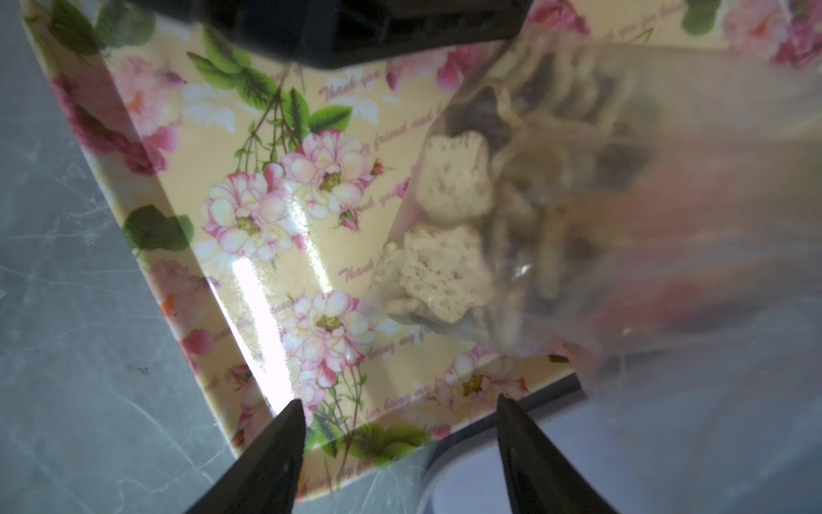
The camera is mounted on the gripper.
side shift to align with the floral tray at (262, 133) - 5.8 centimeters to the left.
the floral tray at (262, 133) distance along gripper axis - 6.2 centimeters.
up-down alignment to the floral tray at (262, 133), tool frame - 7.5 centimeters up.
